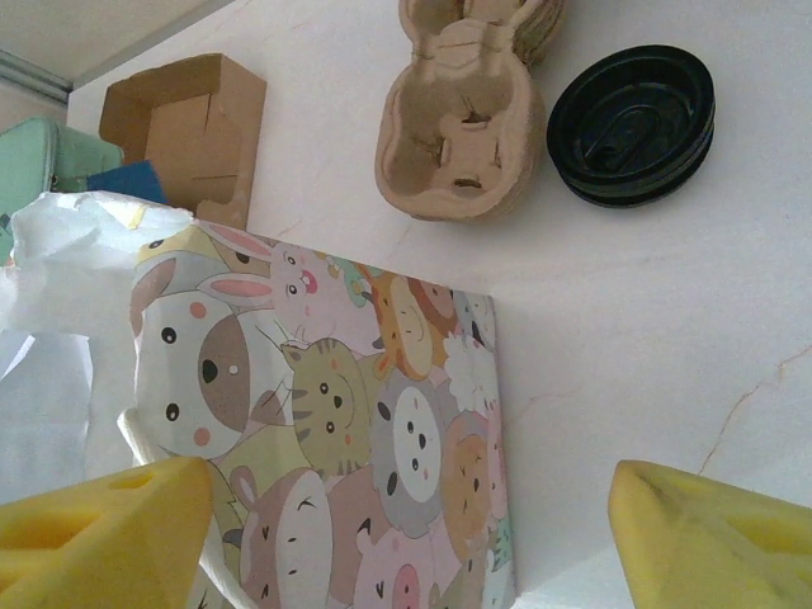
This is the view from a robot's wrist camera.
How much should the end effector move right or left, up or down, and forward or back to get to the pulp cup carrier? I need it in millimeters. Looks like 37 millimeters to the right, 26 millimeters up and 303 millimeters forward.
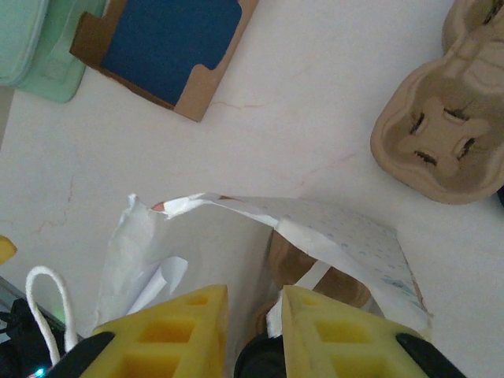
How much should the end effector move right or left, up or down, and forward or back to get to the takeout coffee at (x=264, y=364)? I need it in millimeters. Looks like 9 millimeters to the right, 181 millimeters down and 100 millimeters forward.
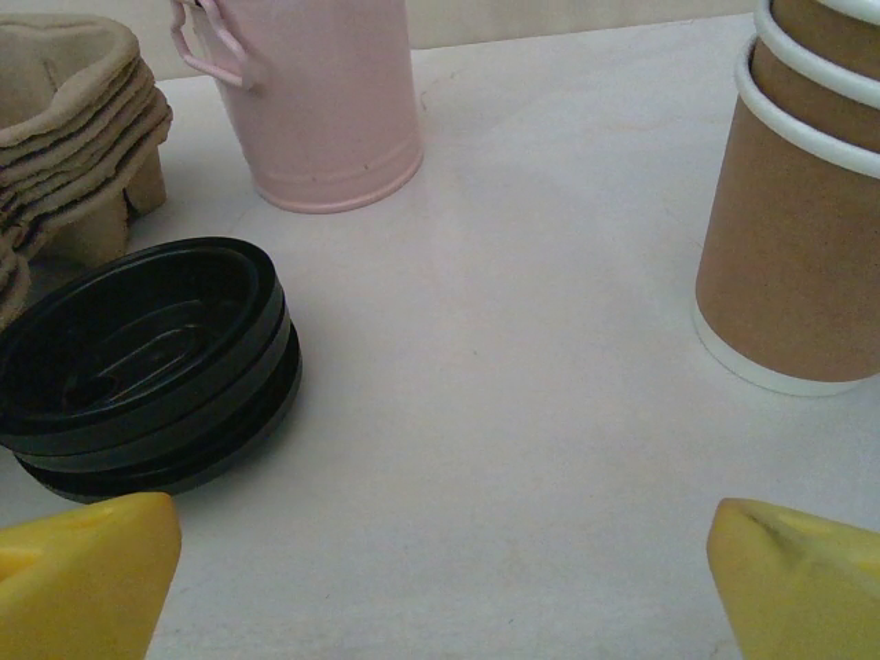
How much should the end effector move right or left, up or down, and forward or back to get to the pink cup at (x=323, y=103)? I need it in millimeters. Looks like 50 millimeters to the left, 56 millimeters up and 169 millimeters forward.
